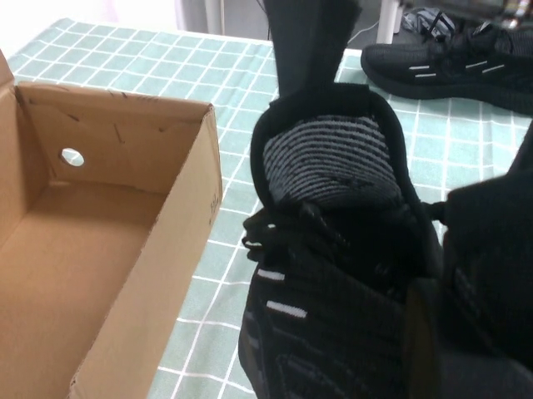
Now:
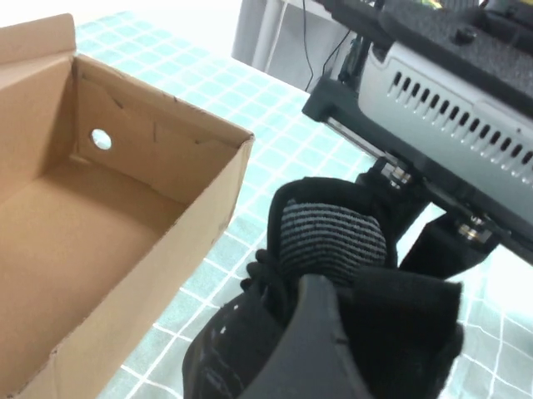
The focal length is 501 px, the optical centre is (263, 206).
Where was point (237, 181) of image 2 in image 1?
[213, 156]
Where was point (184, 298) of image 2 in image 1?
[199, 285]
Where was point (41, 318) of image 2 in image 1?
[69, 347]
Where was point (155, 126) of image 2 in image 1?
[116, 128]
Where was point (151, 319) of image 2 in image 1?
[173, 314]
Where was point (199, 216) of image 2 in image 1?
[182, 204]
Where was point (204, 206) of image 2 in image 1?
[183, 193]
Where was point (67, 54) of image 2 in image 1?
[7, 86]
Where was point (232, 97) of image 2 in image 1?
[190, 71]
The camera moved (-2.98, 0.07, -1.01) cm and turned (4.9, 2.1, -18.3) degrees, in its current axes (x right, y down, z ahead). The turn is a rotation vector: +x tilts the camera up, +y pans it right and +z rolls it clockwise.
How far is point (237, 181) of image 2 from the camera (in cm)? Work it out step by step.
Same point in image 1: (213, 156)
Lens distortion: small
Corrected for the turn = (213, 156) rotated by (-4.9, -2.1, 18.3) degrees = (206, 182)
Disparity in x = 206 - 237 = -31 px
Pixels from centre = 206 - 263 = -57 px
Depth = (focal length * move right - pixels from centre * move ahead) / disparity = (501 * (-2.98) - (-57) * (-1.01)) / (-31) = (-1492.98 - 57.57) / (-31) = -1550.55 / (-31) = 50.0 cm
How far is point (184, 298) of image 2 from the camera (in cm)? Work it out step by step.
Same point in image 1: (199, 285)
Lens distortion: small
Corrected for the turn = (199, 285) rotated by (-4.9, -2.1, 18.3) degrees = (150, 302)
Disparity in x = 150 - 184 = -34 px
Pixels from centre = 150 - 263 = -113 px
Depth = (focal length * move right - pixels from centre * move ahead) / disparity = (501 * (-2.98) - (-113) * (-1.01)) / (-34) = (-1492.98 - 114.13) / (-34) = -1607.11 / (-34) = 47.3 cm
